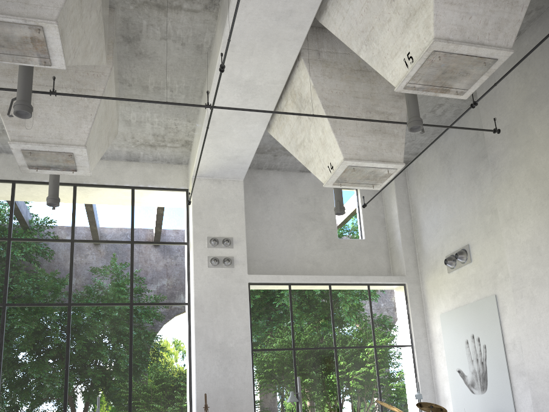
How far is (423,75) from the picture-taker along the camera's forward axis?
7603mm

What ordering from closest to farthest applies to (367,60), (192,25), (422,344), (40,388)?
(367,60) < (192,25) < (422,344) < (40,388)

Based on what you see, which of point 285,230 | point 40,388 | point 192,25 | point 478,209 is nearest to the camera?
point 192,25

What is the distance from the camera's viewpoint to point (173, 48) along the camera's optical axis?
10.9 metres

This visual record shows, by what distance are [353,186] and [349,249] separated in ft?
17.6

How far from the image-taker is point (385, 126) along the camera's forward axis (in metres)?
10.1

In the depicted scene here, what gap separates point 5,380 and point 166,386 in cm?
711

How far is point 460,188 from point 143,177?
27.7 feet

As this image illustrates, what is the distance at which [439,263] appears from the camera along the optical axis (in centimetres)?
1410

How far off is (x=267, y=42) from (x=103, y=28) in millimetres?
2857

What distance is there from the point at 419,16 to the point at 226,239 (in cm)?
811

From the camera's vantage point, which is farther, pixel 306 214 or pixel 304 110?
pixel 306 214

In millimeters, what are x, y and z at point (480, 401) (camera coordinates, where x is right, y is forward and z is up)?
(4811, 11888, -4531)

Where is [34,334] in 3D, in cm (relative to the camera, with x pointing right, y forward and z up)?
(-1084, 2361, -576)

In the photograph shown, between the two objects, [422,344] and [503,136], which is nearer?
[503,136]

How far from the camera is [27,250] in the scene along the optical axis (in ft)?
91.8

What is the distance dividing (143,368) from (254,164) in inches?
622

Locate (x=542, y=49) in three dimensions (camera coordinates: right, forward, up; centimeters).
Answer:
(507, 1046, 294)

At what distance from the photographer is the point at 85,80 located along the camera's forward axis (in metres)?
9.18

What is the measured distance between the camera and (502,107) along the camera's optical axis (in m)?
11.4

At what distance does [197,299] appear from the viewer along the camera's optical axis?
43.4 ft

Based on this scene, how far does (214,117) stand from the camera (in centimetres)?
1184

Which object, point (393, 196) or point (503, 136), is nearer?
point (503, 136)
